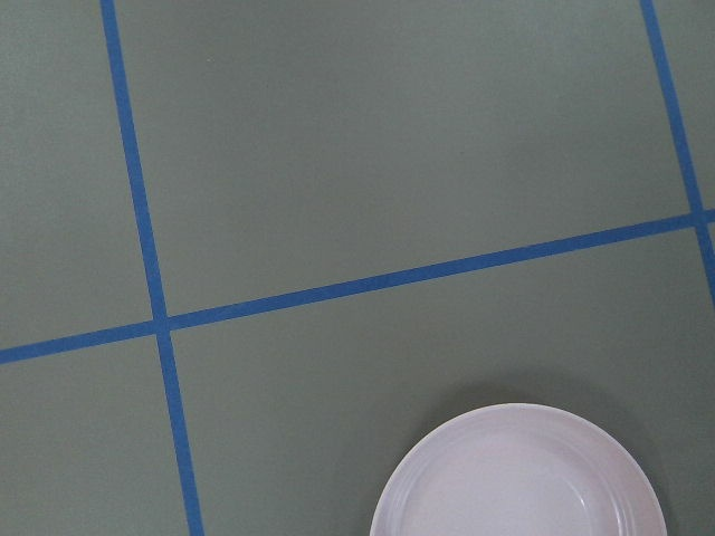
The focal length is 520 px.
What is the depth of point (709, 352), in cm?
38.0
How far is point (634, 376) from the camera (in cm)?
37.9
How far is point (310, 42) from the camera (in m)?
0.392
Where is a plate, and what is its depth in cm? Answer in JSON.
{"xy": [507, 469], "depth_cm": 36.8}
